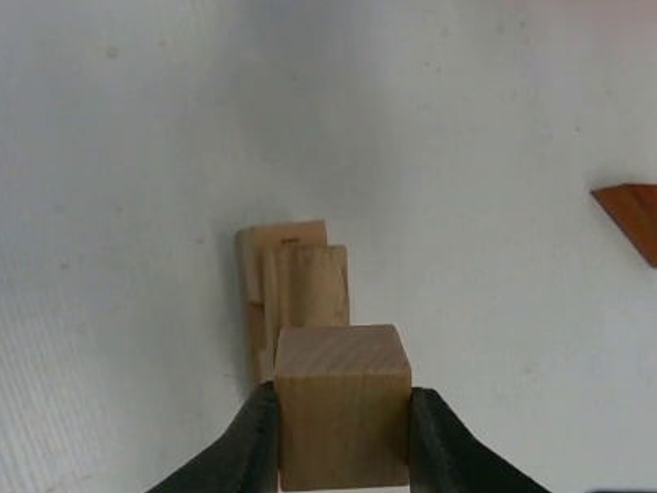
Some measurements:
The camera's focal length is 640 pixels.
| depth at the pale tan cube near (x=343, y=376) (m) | 0.135 |
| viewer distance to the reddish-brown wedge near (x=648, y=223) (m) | 0.322 |
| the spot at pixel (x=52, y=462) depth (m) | 0.263 |
